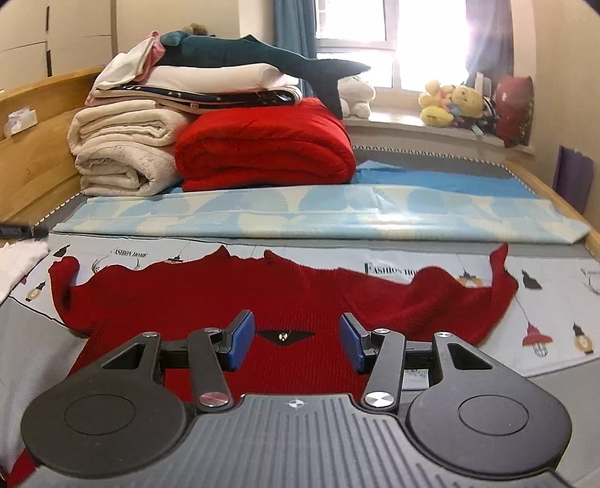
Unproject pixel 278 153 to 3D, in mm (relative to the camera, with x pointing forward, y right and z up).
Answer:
(789, -61, 290)

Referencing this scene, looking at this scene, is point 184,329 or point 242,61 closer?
point 184,329

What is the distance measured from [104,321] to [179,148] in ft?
1.991

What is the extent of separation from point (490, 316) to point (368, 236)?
323 mm

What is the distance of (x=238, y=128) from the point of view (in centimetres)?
74.4

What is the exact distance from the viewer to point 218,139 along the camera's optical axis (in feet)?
2.544

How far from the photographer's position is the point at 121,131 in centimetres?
83.4

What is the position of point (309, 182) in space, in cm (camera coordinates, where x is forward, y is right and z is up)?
(84.3, 3.1, 21.4)

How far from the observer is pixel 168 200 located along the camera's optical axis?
33.70 inches

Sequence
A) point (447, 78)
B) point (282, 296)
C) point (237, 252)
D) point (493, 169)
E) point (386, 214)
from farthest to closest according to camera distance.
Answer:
point (447, 78) → point (493, 169) → point (386, 214) → point (237, 252) → point (282, 296)

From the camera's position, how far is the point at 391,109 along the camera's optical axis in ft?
5.238

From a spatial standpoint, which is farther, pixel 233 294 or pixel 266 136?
pixel 266 136

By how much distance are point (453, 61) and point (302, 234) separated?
1930 millimetres

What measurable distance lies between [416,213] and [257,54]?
0.763 m

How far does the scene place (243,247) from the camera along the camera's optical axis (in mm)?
614

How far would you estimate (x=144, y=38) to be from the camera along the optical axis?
102.4 centimetres

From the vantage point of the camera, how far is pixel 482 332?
347 mm

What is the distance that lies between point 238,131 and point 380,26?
1737 mm

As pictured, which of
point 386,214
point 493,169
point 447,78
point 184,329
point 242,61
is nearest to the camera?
point 184,329

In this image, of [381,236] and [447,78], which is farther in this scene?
[447,78]

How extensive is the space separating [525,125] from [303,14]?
1513 millimetres

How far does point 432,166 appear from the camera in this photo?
103.1 centimetres

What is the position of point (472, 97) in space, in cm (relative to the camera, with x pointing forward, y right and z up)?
(102.8, 84.7, 75.6)
